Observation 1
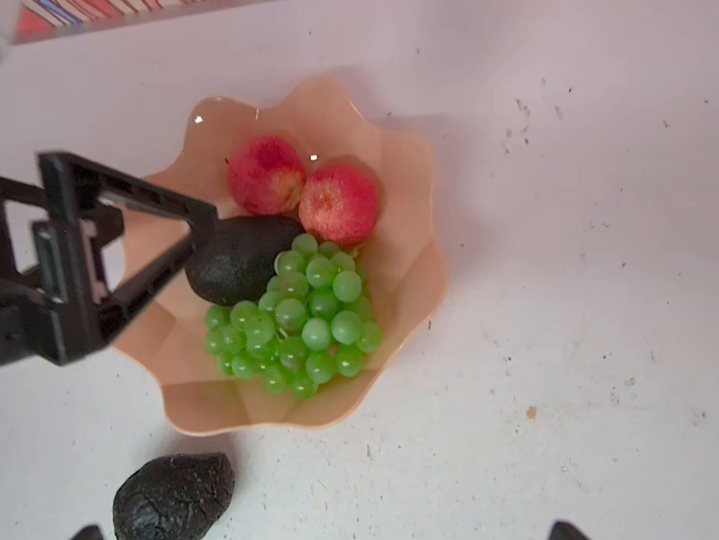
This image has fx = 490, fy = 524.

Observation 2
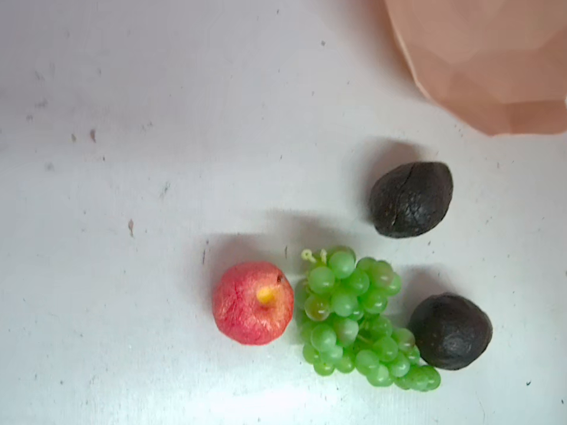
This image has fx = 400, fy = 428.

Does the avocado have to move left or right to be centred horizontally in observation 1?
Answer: right
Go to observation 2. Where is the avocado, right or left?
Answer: right
